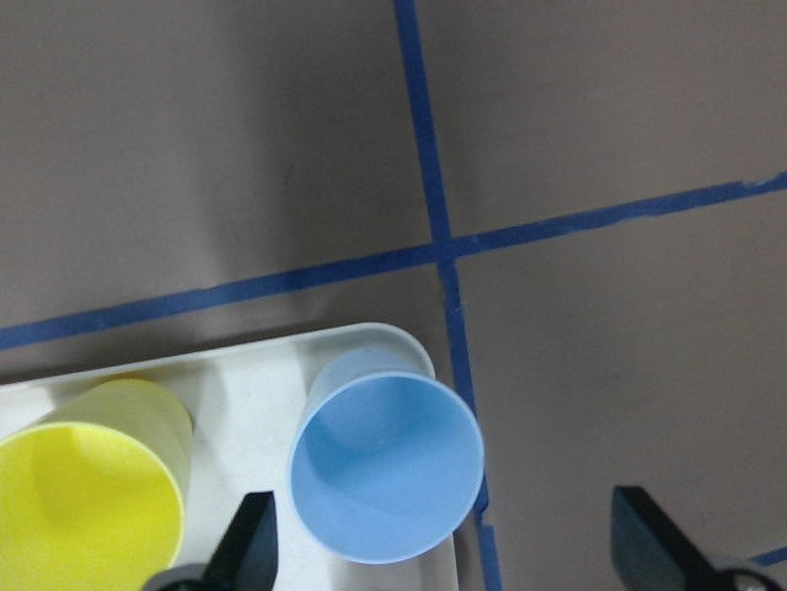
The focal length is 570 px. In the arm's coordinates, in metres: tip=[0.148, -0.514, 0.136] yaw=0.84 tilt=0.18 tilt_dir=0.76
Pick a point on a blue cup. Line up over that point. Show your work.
Blue cup: pixel (386, 461)
Spot straight below the gripper: (374, 377)
Error right in the picture: about 0.002 m
Error up in the picture: about -0.038 m
Picture right, in the arm's axes = (cos(yaw), sin(yaw)) = (cos(0.84), sin(0.84)) = (0.667, 0.745)
Picture up, in the arm's axes = (-sin(yaw), cos(yaw)) = (-0.745, 0.667)
Move = error right * picture right + error up * picture up = 0.002 * (0.667, 0.745) + (-0.038) * (-0.745, 0.667) = (0.030, -0.024) m
Goal = tip + move = (0.148, -0.514) + (0.030, -0.024) = (0.178, -0.538) m
Length of the move = sqrt(0.030^2 + (-0.024)^2) = 0.038 m
Lined up to begin with (within 0.02 m)? 0.038 >= 0.02, so no
